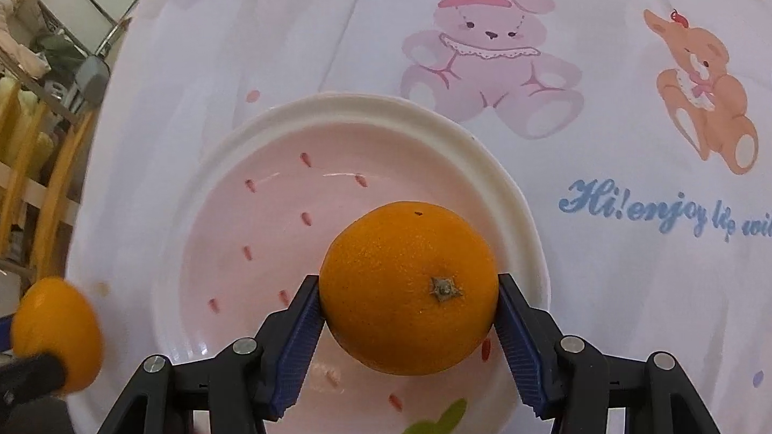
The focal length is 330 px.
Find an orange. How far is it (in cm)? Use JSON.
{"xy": [408, 279], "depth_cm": 9.4}
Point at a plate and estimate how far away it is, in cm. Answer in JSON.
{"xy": [261, 213], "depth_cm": 17.2}
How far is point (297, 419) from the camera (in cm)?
13.1
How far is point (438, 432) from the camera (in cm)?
11.5
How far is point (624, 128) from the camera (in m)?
0.154
